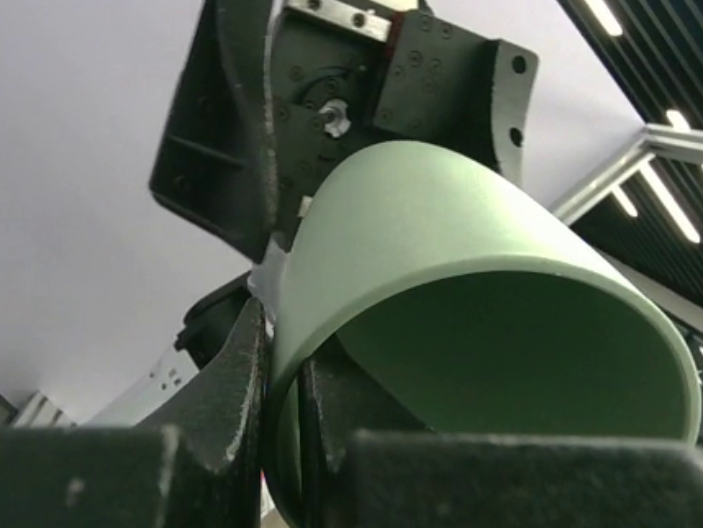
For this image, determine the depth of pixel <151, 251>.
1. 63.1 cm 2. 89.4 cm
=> 2.
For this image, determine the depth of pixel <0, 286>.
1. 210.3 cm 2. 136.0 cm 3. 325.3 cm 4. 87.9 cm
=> 4.
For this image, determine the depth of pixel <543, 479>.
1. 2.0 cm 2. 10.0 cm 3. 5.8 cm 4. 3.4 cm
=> 4.
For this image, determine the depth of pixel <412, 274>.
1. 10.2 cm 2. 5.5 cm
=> 1.
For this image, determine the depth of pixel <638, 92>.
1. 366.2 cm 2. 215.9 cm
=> 1.
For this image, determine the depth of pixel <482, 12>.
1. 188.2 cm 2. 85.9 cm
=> 2.
